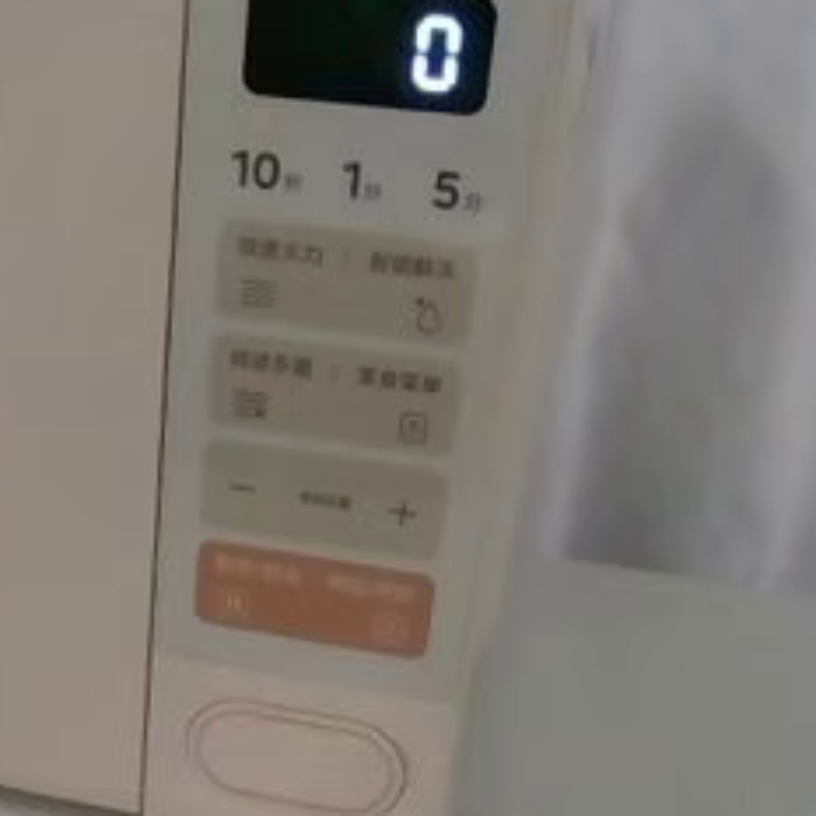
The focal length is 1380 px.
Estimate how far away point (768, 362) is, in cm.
63.9
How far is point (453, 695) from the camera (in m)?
0.347
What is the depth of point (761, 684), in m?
0.510
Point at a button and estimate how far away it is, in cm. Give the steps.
Location: (302, 758)
Opposite edges: (192, 736), (405, 779)
Apparent size = √((405 − 192)² + (779 − 736)²) = 217 px
Real size ≈ 5.7 cm
Distance from the camera = focal length × real size / apparent size = 1380 × 5.7 / 217 = 36.2 cm
